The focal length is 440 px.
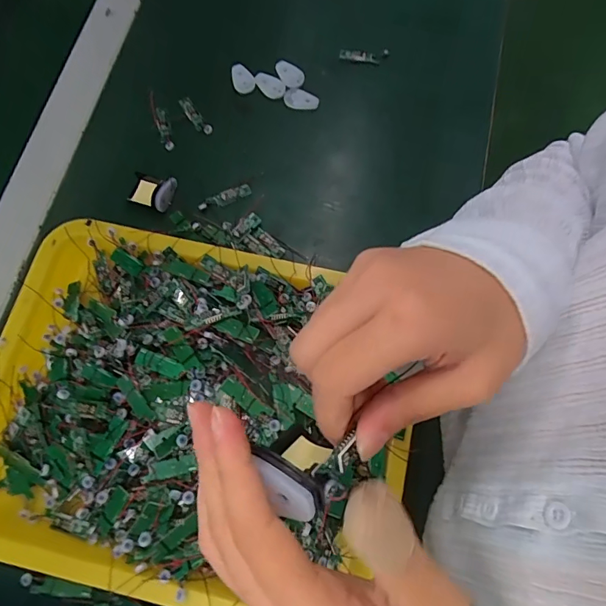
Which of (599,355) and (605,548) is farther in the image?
(599,355)

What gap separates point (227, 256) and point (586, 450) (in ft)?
0.914

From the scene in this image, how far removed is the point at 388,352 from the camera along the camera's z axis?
0.481 ft

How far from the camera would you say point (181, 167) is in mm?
432

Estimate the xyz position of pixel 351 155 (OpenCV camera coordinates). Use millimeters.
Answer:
(49, -149, 439)

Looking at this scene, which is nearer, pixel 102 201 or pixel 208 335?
pixel 208 335

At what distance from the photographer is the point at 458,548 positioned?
254mm

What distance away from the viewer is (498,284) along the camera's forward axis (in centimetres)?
16.2

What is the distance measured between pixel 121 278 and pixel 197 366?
11.5 cm

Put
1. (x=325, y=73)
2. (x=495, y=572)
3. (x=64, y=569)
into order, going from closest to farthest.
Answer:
1. (x=495, y=572)
2. (x=64, y=569)
3. (x=325, y=73)

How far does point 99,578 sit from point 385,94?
0.482 metres

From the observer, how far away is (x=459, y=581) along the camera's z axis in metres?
0.248

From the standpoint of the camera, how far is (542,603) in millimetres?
190

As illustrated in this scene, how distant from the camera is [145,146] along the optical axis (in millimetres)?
440

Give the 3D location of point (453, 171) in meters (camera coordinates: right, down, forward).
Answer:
(0.156, -0.137, 0.454)

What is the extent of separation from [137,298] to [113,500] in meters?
0.154

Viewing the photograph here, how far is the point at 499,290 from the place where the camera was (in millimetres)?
161

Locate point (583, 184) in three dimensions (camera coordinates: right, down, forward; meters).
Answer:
(0.173, -0.073, 0.269)

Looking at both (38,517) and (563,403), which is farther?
(38,517)

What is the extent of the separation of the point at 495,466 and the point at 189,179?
1.176ft

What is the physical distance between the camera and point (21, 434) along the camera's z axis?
1.106ft

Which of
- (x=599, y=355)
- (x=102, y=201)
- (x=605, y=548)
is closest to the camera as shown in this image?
(x=605, y=548)

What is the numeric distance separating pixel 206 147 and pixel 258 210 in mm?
91
